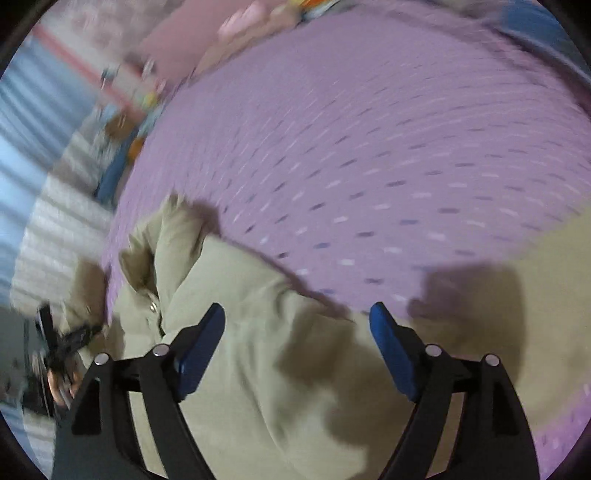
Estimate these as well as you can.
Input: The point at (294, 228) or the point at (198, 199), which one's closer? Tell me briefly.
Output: Should be the point at (294, 228).
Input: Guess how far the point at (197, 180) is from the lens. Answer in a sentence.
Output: I'd estimate 45.5 centimetres.
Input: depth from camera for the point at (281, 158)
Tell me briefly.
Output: Maybe 35.4 centimetres.
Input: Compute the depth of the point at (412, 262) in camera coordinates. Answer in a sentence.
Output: I'd estimate 21.3 centimetres.
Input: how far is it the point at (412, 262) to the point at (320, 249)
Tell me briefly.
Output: Close to 10.6 centimetres.
